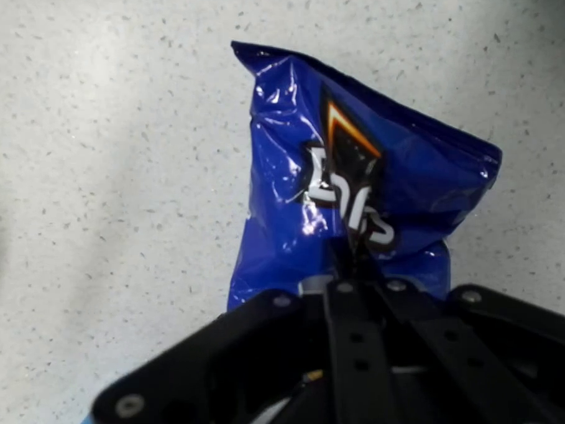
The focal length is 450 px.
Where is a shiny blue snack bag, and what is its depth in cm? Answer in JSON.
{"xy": [373, 176], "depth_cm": 14.7}
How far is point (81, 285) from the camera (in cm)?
25.1
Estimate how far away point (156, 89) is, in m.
0.217
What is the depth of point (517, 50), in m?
0.209
